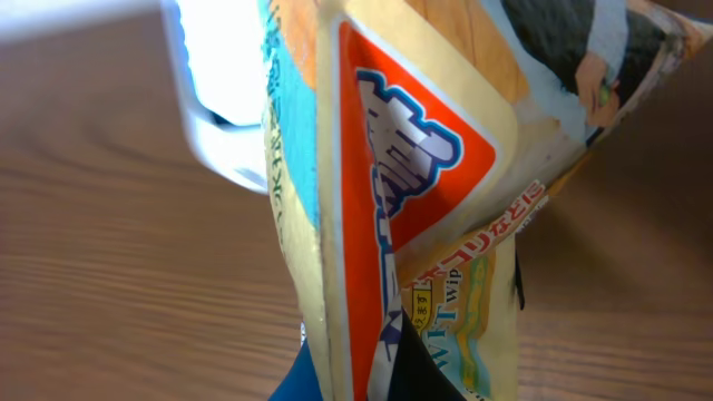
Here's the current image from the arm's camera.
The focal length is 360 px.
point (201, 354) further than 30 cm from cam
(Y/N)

N.

